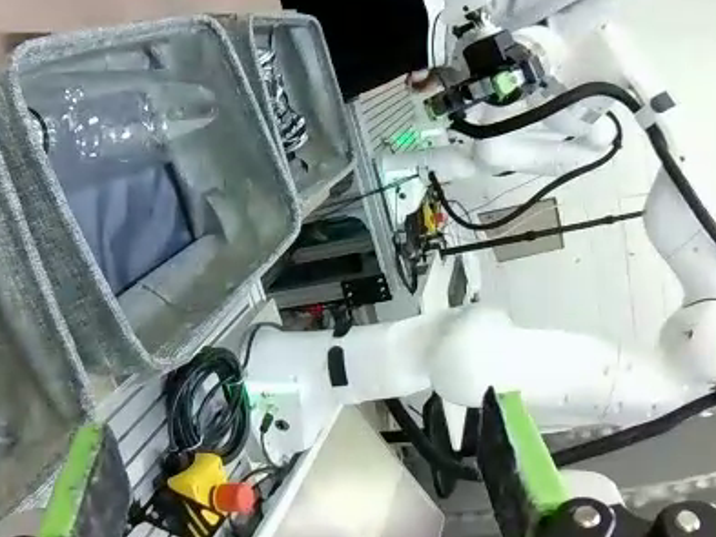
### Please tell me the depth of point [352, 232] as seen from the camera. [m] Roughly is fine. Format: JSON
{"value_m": 2.31}

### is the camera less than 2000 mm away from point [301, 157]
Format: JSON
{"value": true}

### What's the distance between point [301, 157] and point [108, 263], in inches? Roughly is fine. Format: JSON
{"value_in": 19}

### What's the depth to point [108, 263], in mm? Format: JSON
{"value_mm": 506}

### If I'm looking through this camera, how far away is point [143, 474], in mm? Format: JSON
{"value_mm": 715}

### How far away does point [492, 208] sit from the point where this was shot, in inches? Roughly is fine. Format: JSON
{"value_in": 100}

